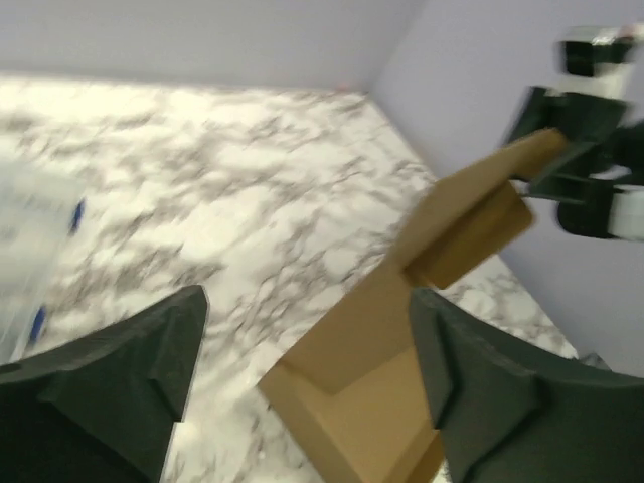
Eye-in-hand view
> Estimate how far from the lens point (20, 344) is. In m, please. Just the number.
0.298
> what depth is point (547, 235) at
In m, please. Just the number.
0.756
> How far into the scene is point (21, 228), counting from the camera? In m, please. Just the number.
0.348
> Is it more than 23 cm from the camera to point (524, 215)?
Yep.
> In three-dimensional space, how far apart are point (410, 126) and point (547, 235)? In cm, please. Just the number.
38.1
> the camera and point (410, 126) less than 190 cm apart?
Yep.
